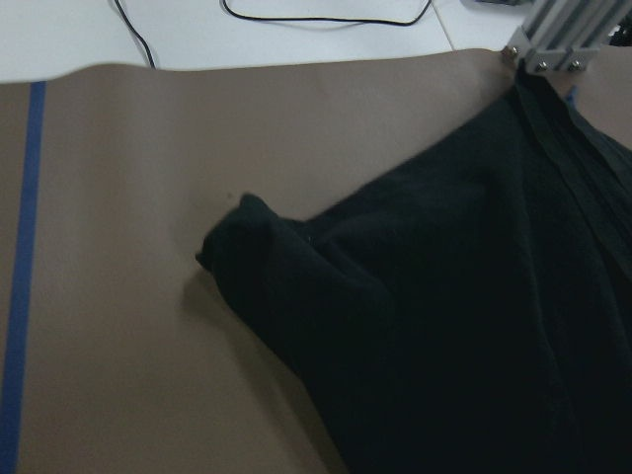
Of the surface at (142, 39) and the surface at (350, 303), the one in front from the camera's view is the surface at (350, 303).
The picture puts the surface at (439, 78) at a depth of 36.8 centimeters.
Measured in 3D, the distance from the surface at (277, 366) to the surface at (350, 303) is 5.3 centimeters.
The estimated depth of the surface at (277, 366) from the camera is 25.2 centimeters.
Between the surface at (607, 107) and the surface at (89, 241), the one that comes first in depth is the surface at (89, 241).
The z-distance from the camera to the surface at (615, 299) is 28.9 centimeters.
